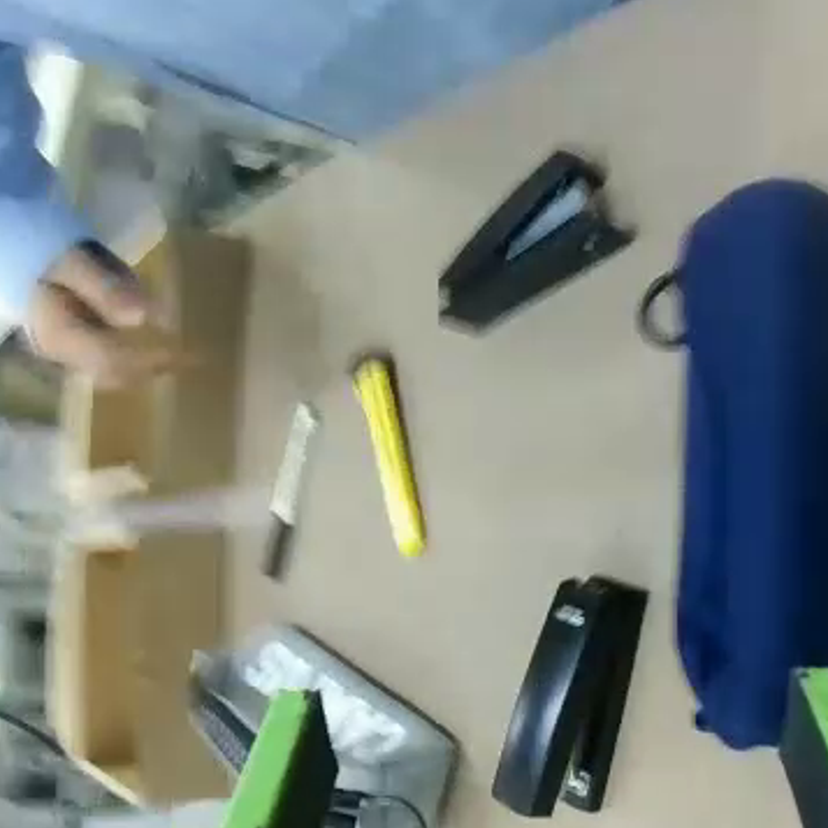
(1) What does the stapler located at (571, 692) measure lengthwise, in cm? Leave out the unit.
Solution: 11.8
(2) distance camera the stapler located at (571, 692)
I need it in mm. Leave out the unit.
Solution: 373
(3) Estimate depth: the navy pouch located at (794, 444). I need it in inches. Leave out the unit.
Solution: 10.4
